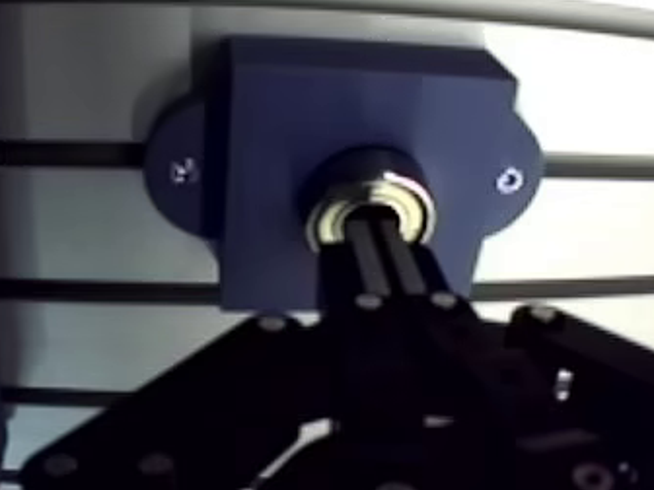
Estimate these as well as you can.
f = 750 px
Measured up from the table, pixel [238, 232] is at 26 mm.
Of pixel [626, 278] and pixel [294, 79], pixel [294, 79] is higher.
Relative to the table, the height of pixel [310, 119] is 25 mm.
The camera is 193 mm above the table.
